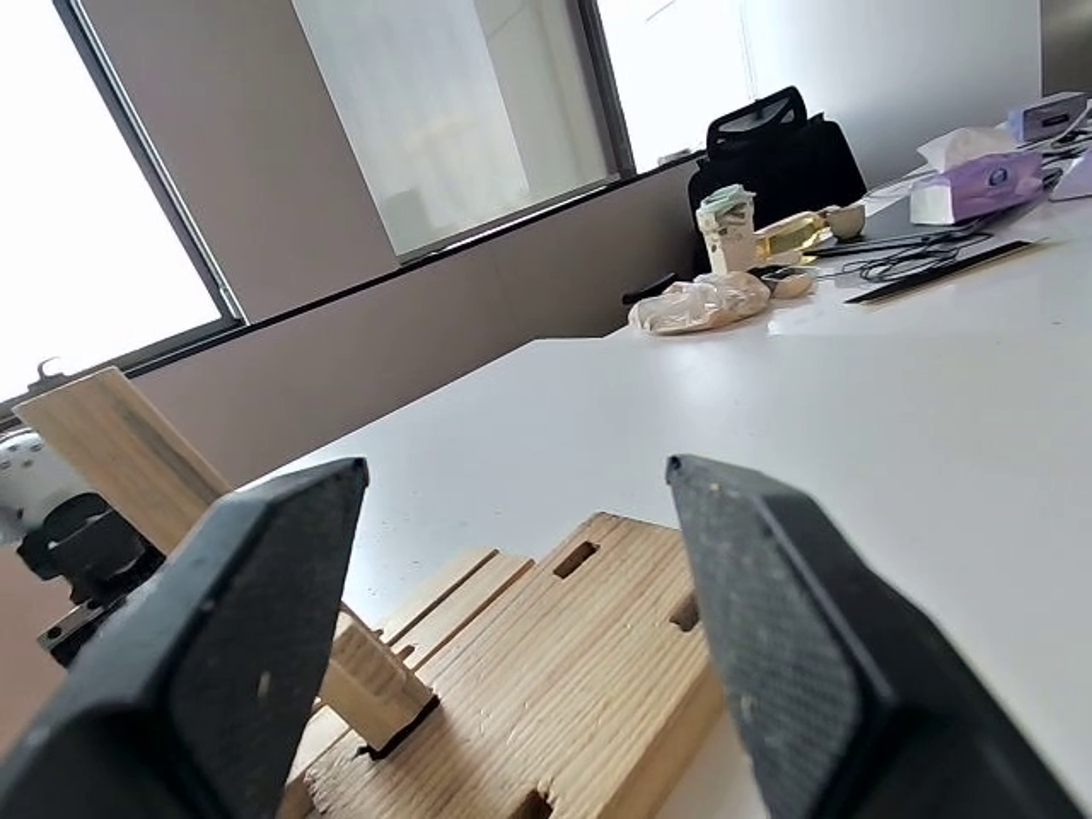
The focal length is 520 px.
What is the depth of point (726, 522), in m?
0.078
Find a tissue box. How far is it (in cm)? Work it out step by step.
Position in the image: (995, 183)
Edges: (969, 162), (983, 213)
Size in pixels = sqrt((983 - 969)^2 + (213 - 162)^2) = 53 px
Actual size: about 6.9 cm
Depth = focal length * actual size / size in pixels = 520 * 6.9 / 53 = 67.7 cm
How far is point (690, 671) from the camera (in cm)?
20.2
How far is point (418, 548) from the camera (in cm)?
44.0
